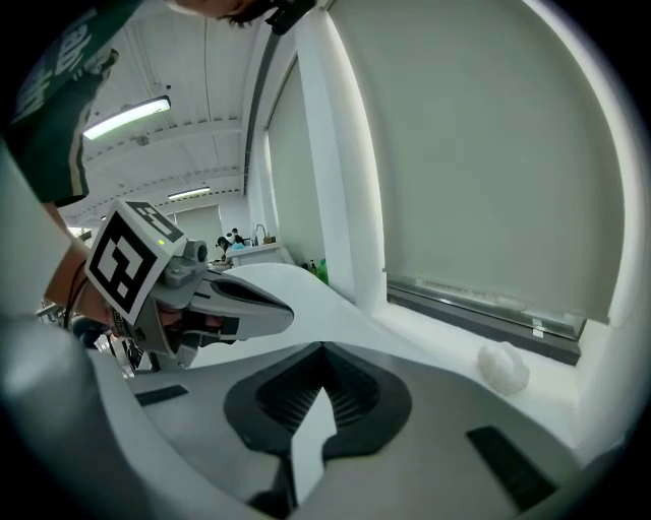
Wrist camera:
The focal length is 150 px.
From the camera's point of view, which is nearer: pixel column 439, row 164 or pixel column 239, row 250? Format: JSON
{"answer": "pixel column 439, row 164"}
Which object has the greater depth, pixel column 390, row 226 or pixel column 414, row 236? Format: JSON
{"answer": "pixel column 390, row 226"}
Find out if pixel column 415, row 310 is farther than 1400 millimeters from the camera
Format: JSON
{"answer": false}
